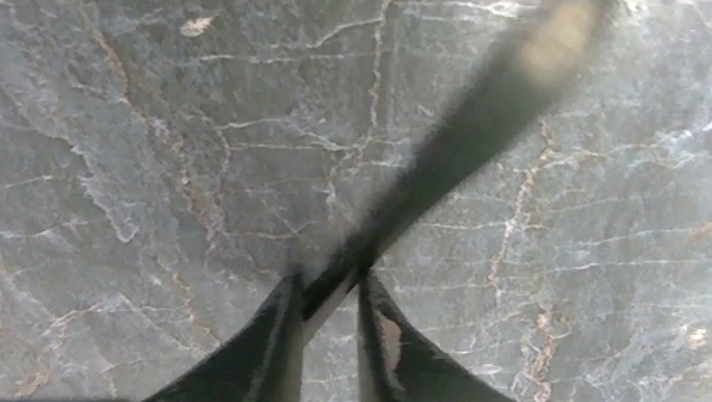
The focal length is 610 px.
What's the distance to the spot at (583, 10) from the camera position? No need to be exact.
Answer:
4 inches
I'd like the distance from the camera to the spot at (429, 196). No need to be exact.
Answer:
5 inches
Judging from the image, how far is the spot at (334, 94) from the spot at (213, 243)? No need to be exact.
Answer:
2 inches
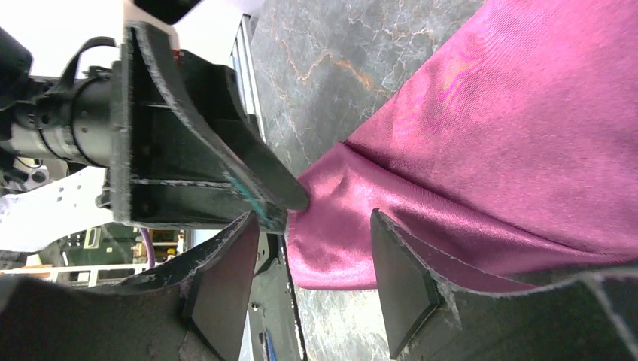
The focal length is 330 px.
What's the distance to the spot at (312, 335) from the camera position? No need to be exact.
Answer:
10 inches
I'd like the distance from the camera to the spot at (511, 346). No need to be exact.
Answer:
2 inches
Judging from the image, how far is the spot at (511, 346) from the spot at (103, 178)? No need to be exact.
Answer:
14 inches
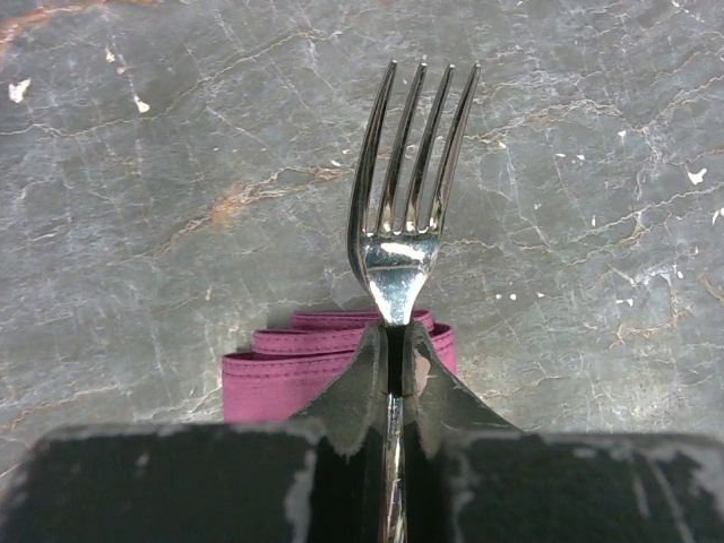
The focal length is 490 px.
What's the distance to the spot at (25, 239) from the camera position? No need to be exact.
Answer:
8 inches
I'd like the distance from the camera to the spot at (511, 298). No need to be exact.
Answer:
9 inches
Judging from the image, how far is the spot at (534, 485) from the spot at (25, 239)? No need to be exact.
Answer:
9 inches
